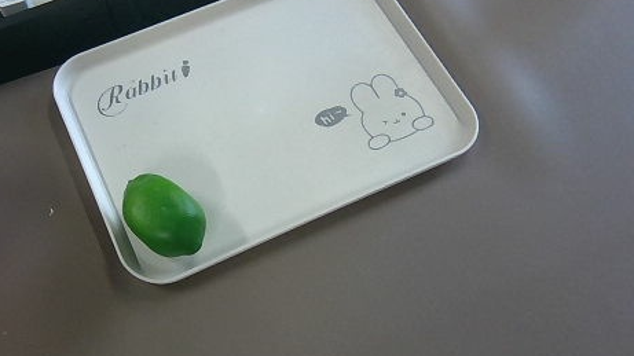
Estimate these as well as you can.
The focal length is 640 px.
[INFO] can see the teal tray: No
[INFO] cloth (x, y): Can't see any cloth
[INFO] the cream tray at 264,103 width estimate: 12 inches
